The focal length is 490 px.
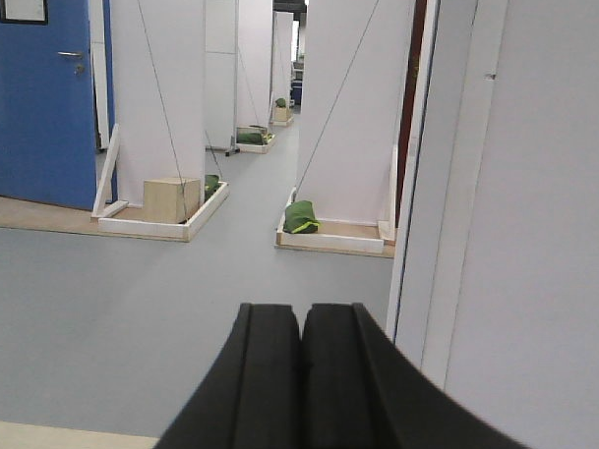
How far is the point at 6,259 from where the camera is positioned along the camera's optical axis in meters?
2.43

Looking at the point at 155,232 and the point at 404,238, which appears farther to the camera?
the point at 155,232

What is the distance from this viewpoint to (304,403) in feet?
0.27

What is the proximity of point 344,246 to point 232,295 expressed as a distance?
866 mm

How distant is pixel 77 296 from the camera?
83.09 inches

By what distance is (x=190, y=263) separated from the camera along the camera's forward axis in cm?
252.2

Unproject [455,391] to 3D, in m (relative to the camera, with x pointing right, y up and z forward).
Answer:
(0.171, -0.183, 0.543)

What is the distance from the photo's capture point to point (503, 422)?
21.66 inches

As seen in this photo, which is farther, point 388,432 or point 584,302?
point 584,302

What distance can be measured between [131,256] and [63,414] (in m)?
1.20

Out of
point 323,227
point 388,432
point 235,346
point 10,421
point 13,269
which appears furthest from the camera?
point 323,227

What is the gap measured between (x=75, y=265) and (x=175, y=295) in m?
0.60

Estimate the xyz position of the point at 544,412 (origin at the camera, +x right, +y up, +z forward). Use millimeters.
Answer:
(268, -206, 545)

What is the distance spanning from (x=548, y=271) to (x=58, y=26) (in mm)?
3179

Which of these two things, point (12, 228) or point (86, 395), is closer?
point (86, 395)

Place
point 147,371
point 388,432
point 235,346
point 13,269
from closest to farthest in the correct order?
1. point 388,432
2. point 235,346
3. point 147,371
4. point 13,269

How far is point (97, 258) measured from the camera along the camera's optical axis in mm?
2497

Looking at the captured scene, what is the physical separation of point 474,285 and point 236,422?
47.2cm

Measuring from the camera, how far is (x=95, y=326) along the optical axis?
188.7cm

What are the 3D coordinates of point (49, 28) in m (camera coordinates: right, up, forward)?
(-1.493, 1.174, 2.914)

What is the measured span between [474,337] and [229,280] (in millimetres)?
1917

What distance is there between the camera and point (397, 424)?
72 mm

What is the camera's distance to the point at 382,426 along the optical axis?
75mm
